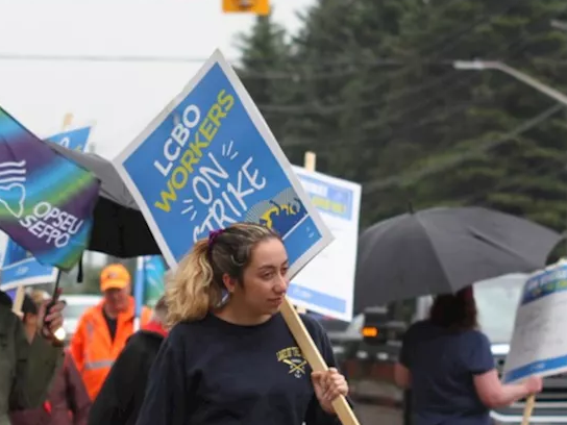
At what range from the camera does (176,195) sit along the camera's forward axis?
24.7ft

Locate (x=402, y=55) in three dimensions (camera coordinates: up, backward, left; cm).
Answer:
(529, -7798, -403)

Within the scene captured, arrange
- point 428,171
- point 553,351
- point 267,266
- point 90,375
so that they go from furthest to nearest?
point 428,171
point 90,375
point 553,351
point 267,266

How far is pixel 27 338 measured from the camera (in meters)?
8.29

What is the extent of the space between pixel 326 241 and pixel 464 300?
4775 mm

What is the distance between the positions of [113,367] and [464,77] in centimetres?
6696

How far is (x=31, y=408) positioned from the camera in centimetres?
823

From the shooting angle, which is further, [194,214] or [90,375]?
[90,375]

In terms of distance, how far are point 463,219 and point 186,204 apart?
5057 millimetres

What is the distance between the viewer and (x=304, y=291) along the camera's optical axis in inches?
373

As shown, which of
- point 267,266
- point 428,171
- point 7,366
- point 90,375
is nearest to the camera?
point 267,266

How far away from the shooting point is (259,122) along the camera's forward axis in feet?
24.2

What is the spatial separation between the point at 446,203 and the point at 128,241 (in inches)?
2470

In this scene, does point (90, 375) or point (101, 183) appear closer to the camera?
point (101, 183)

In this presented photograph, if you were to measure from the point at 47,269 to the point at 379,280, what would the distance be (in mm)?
3173

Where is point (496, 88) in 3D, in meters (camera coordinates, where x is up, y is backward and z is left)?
(3.90, -72.43, -6.68)

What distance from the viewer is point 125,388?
952 centimetres

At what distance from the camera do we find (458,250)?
11.8 meters

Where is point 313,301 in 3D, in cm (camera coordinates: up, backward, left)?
(-36, -935, -12)

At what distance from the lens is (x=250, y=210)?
7418 millimetres

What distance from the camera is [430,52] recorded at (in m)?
76.6

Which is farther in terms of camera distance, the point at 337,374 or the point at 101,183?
the point at 101,183

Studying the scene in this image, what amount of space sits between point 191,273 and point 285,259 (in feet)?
0.91
